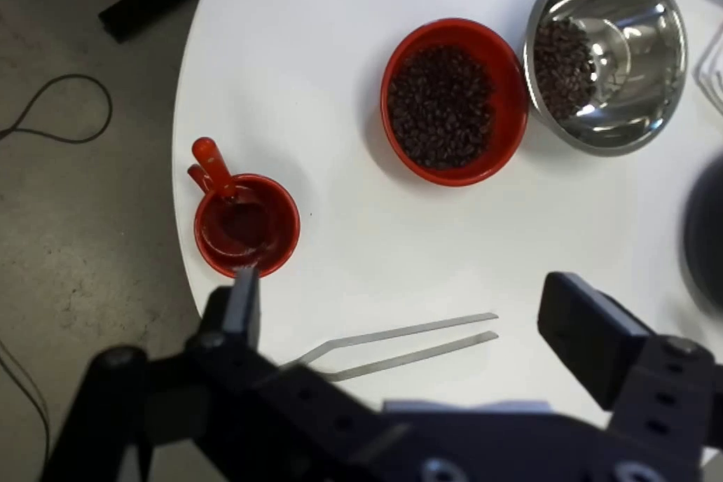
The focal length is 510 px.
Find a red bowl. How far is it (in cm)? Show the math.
Position in the image: (509, 115)
Edge pixels: (427, 24), (479, 181)
Apparent size = √((479 − 427)² + (181 − 24)²) = 165 px
True size ≈ 15.8 cm
Depth = focal length × true size ÷ apparent size = 510 × 15.8 ÷ 165 = 48.8 cm
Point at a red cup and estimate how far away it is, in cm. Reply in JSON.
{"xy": [289, 219], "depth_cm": 46.3}
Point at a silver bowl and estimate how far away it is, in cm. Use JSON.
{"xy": [652, 83], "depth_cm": 54.8}
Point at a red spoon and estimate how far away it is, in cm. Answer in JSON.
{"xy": [213, 163], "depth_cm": 35.6}
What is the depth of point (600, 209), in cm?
60.9
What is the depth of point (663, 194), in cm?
62.8
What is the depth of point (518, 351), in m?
0.60
